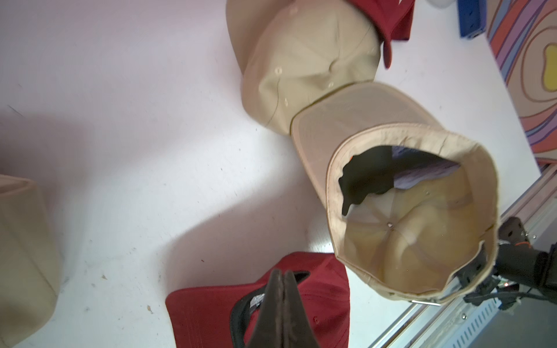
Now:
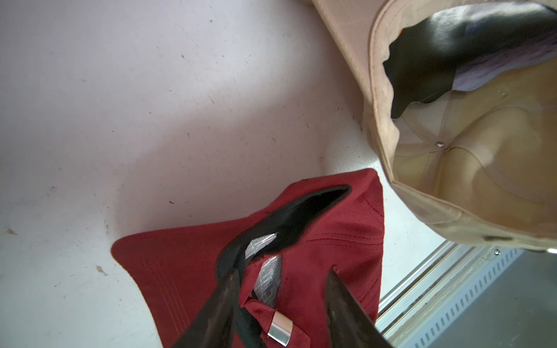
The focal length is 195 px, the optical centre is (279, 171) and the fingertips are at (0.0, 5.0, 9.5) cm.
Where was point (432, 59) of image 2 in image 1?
[374, 171]
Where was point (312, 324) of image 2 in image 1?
out of view
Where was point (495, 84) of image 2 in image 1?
[421, 186]
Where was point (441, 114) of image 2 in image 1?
[390, 202]
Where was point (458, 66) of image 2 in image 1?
[394, 174]
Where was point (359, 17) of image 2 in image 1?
[322, 157]
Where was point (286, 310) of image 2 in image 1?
out of view
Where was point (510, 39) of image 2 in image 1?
[420, 163]
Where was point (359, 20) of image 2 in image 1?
[322, 159]
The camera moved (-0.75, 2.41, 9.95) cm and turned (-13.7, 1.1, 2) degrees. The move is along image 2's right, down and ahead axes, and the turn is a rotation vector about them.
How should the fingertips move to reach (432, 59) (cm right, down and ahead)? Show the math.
In image 1: (374, 171)
Lens distortion: small, but non-square pixels can throw off triangulation
Depth ≈ 18.4 cm
Right of the camera ≈ 14.5 cm
Down from the camera ≈ -9.9 cm
Offset = (right, down, depth) - fingertips = (14.5, -9.9, 18.4) - (0.0, 5.0, 9.5) = (14.5, -14.9, 8.9) cm
Between the fingers? no
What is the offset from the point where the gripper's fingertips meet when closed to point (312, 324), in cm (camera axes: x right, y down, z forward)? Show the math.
In image 1: out of view, so can't triangulate
Depth ≈ 20.4 cm
Right of the camera ≈ 3.5 cm
Down from the camera ≈ 15.0 cm
Offset = (right, down, depth) - fingertips = (3.5, 15.0, 20.4) - (0.0, 5.0, 9.5) = (3.5, 10.0, 10.9) cm
Between the fingers? no
